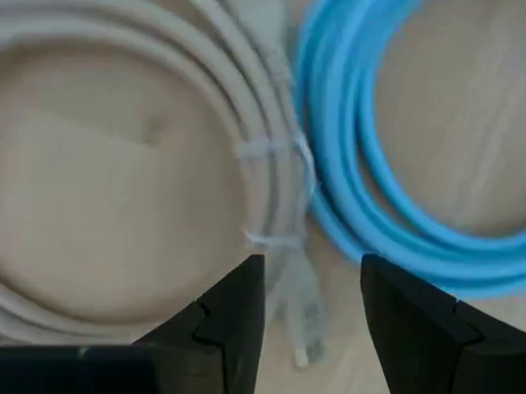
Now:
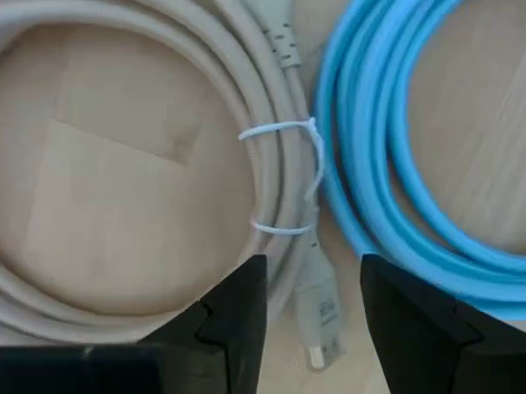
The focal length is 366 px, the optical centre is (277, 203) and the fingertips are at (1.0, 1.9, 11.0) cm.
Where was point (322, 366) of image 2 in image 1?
[306, 365]
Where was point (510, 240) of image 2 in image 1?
[472, 223]
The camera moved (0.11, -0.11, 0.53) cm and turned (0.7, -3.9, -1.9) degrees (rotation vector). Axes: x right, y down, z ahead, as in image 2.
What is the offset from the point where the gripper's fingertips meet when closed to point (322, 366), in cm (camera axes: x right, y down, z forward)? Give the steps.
Match in image 1: (306, 365)
Lens distortion: small
With the camera's turn undone = (306, 365) rotated by (-0.7, 3.9, 1.9) degrees = (326, 373)
Disparity in y = 373 - 366 = 7 px, too small to triangulate
Estimated depth ≈ 14.0 cm
Right of the camera = (x - centre x) * depth / focal length = (322 - 277) * 14.0 / 366 = 1.7 cm
Down from the camera = (y - centre y) * depth / focal length = (366 - 203) * 14.0 / 366 = 6.2 cm
From the fingertips = (right, down, depth) - fingertips = (1.7, 6.2, 14.0) - (1.0, 1.9, 11.0) = (0.7, 4.3, 3.0) cm
Would the fingertips close on that exact spot? no
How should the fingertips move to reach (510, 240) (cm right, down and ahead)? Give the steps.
Match in image 1: (472, 223)
Lens distortion: small
With the camera's turn undone = (472, 223) rotated by (-0.7, 3.9, 1.9) degrees = (505, 236)
Disparity in x = 505 - 510 = -5 px, too small to triangulate
Estimated depth ≈ 14.1 cm
Right of the camera = (x - centre x) * depth / focal length = (510 - 277) * 14.1 / 366 = 9.0 cm
Down from the camera = (y - centre y) * depth / focal length = (240 - 203) * 14.1 / 366 = 1.4 cm
From the fingertips = (right, down, depth) - fingertips = (9.0, 1.4, 14.1) - (1.0, 1.9, 11.0) = (8.0, -0.5, 3.1) cm
Would the fingertips close on that exact spot? no
